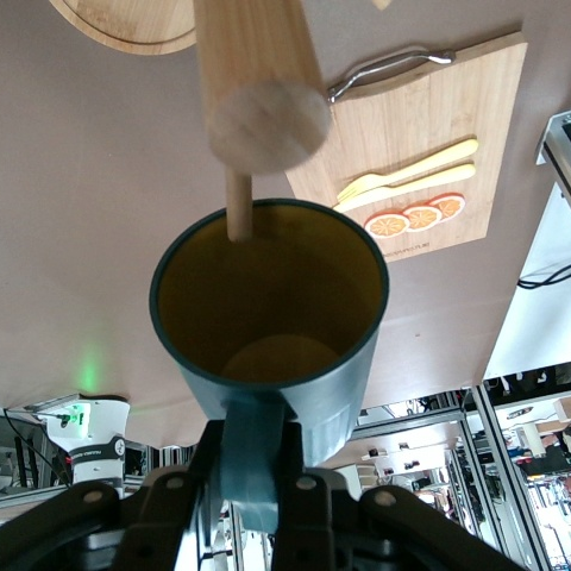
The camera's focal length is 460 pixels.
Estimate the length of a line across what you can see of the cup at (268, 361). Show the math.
Physical size ≈ 6.8 cm
Opposite edges: (192, 393), (382, 316)
Apparent size = sqrt((382 - 192)^2 + (393 - 316)^2) = 205 px
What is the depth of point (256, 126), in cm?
8.6
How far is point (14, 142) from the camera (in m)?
0.43
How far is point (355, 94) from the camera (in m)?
0.42
